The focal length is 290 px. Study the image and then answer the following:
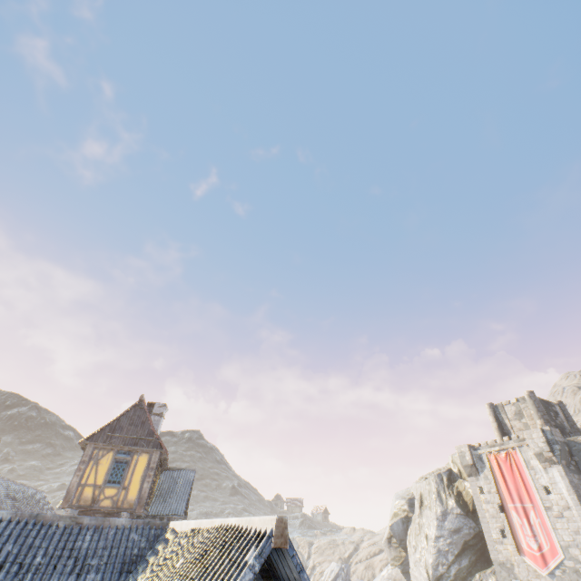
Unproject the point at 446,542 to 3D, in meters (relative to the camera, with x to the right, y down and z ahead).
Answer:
(16.45, 26.63, 30.70)

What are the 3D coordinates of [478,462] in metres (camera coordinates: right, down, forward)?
(19.72, 18.01, 30.41)

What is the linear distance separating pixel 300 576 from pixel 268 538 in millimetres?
599

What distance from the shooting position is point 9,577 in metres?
6.68

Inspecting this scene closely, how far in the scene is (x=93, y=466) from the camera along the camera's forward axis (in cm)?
1666

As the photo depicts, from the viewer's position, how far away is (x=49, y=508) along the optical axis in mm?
29500

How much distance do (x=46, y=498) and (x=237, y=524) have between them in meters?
40.0

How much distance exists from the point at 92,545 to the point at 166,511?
1419cm

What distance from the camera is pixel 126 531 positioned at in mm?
8523

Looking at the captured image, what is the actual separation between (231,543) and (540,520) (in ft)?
111

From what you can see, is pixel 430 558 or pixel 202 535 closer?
pixel 202 535

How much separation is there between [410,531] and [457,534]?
349 inches

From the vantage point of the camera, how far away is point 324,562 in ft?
193

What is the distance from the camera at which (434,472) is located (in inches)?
1622

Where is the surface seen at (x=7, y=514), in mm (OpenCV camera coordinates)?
(-7525, 5955, 7730)

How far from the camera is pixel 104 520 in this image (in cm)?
851

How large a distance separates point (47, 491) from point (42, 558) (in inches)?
3868

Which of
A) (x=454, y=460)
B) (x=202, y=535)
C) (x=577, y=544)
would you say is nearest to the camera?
(x=202, y=535)

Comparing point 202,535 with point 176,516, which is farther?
point 176,516

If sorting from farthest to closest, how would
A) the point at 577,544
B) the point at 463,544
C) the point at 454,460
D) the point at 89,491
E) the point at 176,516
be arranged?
1. the point at 454,460
2. the point at 463,544
3. the point at 577,544
4. the point at 176,516
5. the point at 89,491

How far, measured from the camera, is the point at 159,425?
24766 mm

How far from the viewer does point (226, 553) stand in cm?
420
